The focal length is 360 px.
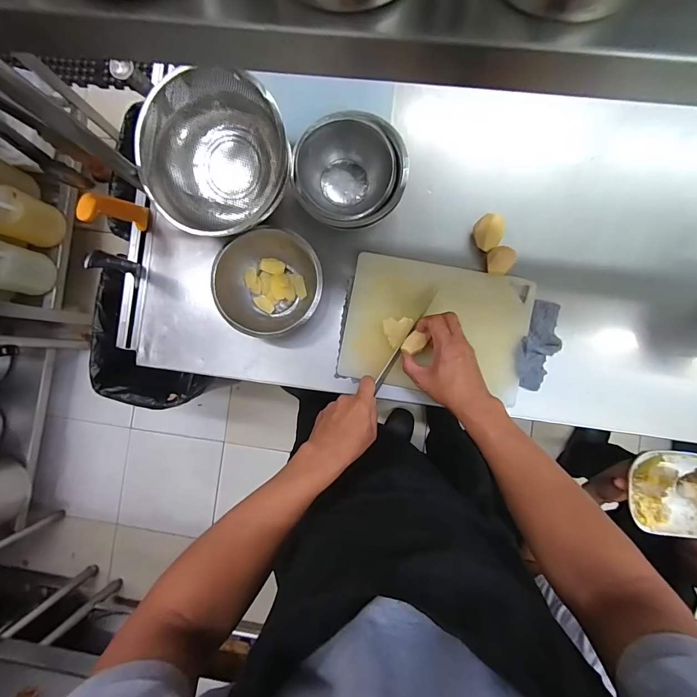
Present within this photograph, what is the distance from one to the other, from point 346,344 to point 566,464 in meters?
1.260

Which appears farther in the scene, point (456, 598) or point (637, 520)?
point (637, 520)

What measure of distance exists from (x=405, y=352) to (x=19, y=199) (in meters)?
1.393

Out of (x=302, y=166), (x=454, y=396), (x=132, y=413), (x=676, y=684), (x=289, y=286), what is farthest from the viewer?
(x=132, y=413)

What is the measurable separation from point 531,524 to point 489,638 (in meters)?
0.177

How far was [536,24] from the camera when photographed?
0.219 m

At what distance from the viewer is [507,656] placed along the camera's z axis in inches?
9.67

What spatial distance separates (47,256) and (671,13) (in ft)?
5.492

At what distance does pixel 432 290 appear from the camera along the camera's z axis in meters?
0.594

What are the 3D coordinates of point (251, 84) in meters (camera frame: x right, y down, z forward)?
(-0.131, -0.357, 0.486)

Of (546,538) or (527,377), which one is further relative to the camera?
(527,377)

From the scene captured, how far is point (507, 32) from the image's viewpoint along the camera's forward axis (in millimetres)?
229

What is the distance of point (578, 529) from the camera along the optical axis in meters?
0.366

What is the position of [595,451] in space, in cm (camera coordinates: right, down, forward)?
(91.9, 38.2, 133.4)

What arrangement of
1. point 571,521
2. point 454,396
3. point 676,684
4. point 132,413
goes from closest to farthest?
point 676,684 < point 571,521 < point 454,396 < point 132,413

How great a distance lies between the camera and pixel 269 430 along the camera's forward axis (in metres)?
1.575

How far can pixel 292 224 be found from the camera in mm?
616

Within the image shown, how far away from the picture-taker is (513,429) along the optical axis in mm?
449

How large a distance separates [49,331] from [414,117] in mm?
1729

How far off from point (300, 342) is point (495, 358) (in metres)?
0.328

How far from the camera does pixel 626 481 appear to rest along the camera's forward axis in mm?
673

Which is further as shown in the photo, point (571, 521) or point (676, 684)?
point (571, 521)

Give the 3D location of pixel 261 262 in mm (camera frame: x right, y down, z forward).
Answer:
(-148, -145, 607)
